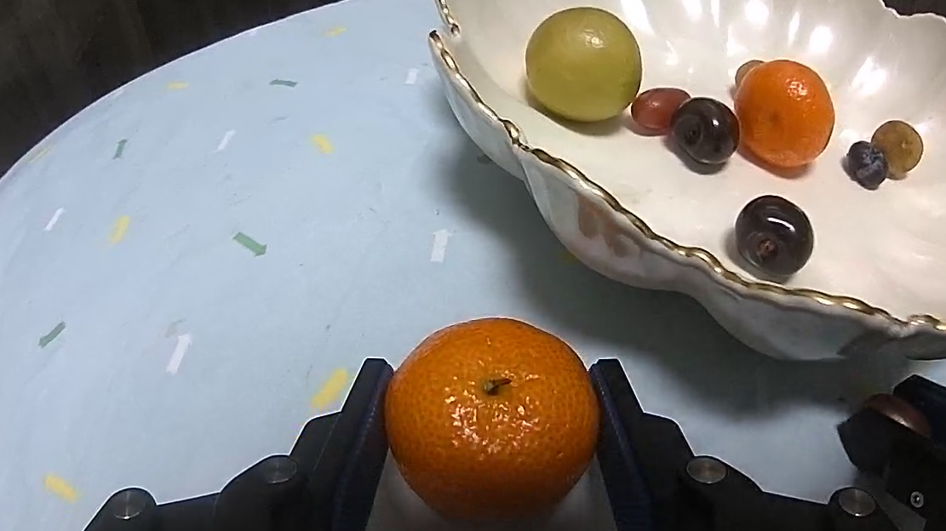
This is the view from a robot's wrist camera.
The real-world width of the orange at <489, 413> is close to 4.2cm.
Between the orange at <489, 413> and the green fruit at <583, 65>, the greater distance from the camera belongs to the green fruit.
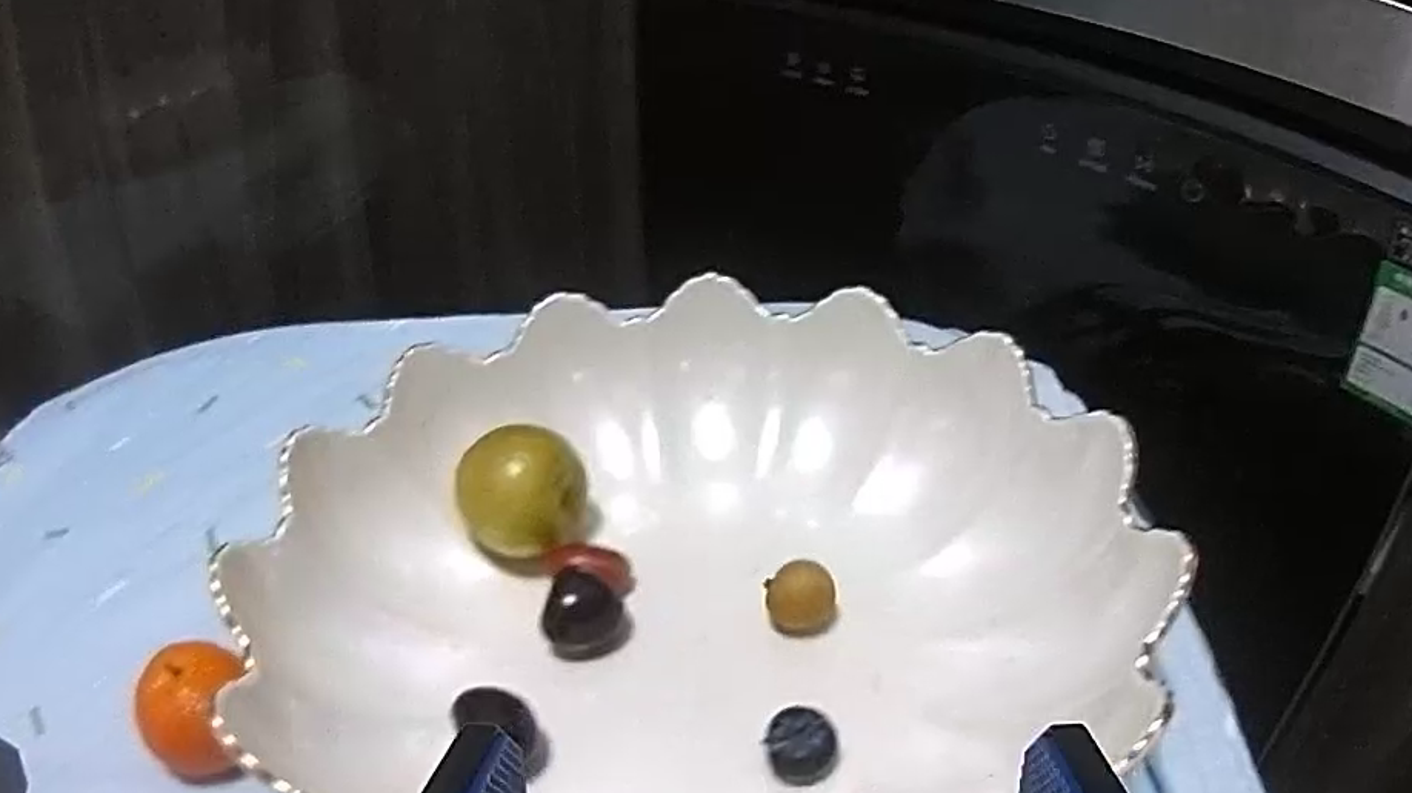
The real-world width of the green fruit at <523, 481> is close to 4.7cm.
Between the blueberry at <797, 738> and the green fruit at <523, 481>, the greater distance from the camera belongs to the green fruit.
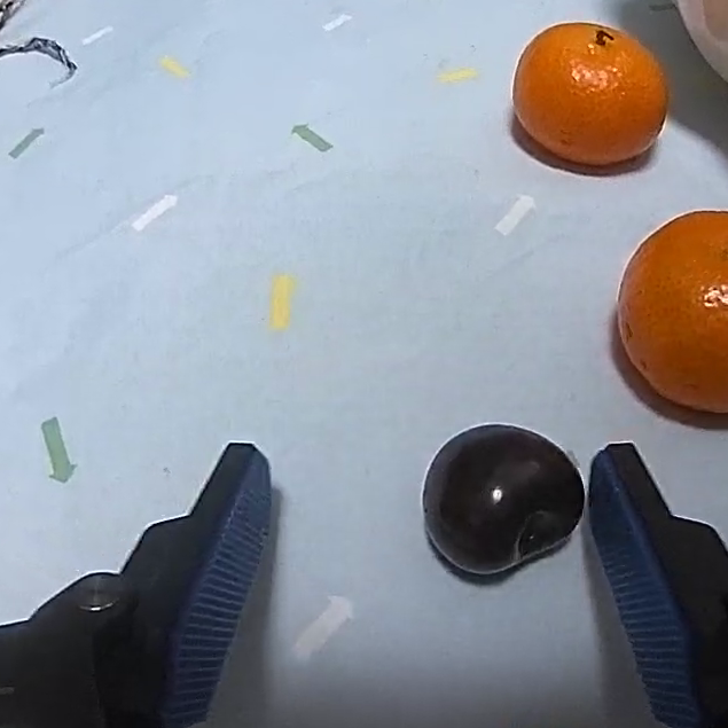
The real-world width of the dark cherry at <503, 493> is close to 2.8cm.
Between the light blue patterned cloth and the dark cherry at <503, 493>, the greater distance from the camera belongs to the light blue patterned cloth.
